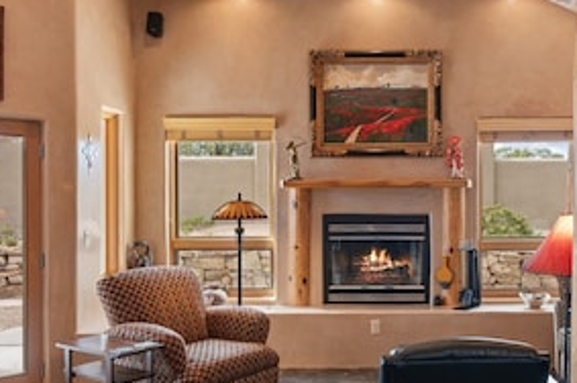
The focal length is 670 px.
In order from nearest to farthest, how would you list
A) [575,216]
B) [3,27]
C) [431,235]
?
[575,216]
[3,27]
[431,235]

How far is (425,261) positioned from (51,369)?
3166 millimetres

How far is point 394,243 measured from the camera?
6058 mm

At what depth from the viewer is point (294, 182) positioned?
5.96 metres

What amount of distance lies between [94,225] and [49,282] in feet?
1.94

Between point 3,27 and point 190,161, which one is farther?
point 190,161

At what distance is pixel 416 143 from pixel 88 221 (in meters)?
2.86

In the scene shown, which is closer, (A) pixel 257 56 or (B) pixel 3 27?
(B) pixel 3 27

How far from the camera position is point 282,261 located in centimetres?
625

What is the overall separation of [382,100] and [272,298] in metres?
2.12

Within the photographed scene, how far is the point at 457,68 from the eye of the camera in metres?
6.03

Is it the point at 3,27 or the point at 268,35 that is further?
the point at 268,35

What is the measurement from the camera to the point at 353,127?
6.11m

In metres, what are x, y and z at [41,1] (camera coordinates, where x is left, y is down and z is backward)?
(1.75, -1.37, -5.14)

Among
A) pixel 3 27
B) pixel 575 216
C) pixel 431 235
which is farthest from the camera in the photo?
pixel 431 235

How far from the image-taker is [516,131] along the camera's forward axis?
593 centimetres

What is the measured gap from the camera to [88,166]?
213 inches

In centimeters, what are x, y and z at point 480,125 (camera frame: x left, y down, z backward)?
(-177, -61, -596)

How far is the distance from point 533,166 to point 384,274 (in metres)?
1.74

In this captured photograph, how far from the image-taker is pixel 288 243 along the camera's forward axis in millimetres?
6234

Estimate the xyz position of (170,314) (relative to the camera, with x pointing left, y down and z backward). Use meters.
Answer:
(0.80, 0.86, -4.76)

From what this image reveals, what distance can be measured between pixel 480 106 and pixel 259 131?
2.05 metres

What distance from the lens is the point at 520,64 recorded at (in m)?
5.96
